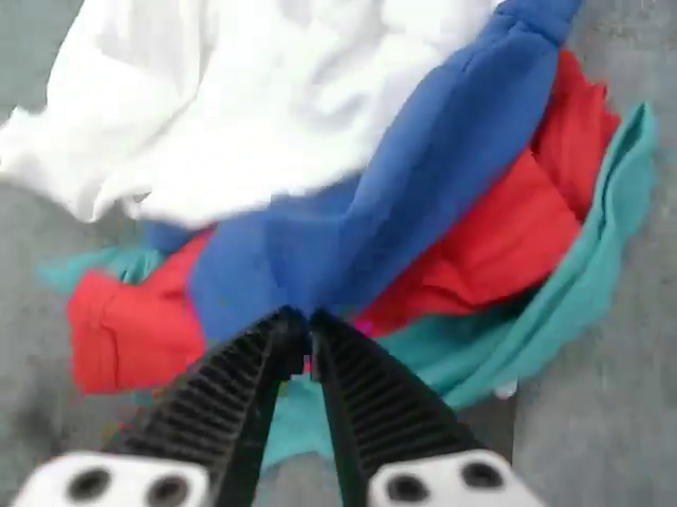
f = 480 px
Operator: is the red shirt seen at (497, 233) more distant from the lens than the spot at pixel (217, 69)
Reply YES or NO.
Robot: NO
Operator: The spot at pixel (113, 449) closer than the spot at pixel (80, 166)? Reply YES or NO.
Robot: YES
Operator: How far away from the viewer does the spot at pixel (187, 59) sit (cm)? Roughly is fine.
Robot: 23 centimeters
